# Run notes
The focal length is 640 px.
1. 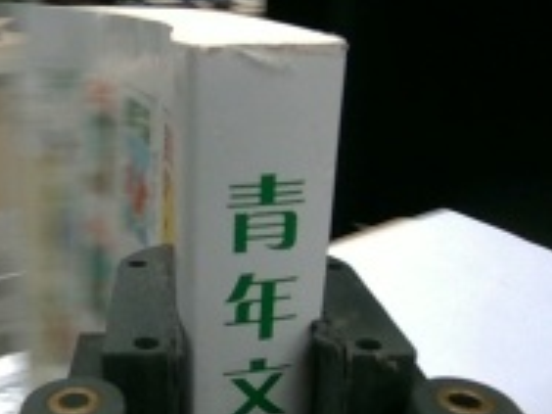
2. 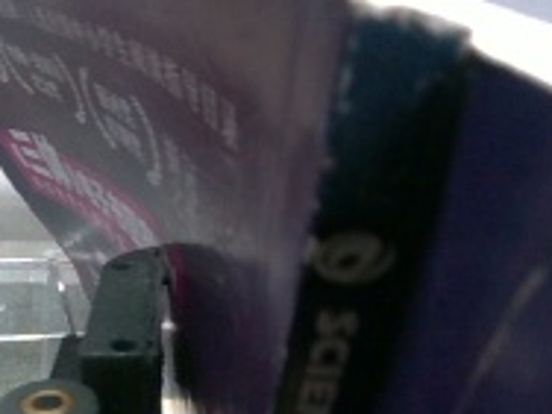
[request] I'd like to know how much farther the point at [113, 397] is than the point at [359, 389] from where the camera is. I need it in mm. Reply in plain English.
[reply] 21 mm more distance.
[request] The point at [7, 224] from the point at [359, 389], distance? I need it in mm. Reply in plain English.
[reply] Roughly 1863 mm in a straight line.
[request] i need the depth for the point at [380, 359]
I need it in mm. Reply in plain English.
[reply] 59 mm or so.
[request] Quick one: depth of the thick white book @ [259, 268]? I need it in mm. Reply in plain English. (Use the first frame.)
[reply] 78 mm, roughly.
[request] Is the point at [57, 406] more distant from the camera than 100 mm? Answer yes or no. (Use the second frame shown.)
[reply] no
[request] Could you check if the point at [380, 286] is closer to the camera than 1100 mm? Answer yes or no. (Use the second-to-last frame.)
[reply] yes
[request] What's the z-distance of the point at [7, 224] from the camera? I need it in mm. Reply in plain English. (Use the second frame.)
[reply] Approximately 1751 mm.
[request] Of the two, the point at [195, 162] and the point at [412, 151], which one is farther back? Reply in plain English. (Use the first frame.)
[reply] The farther one is the point at [412, 151].
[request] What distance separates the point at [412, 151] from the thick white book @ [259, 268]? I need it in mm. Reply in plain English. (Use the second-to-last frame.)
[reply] Around 1576 mm.
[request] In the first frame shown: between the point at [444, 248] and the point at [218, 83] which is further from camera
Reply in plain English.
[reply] The point at [444, 248], by depth.
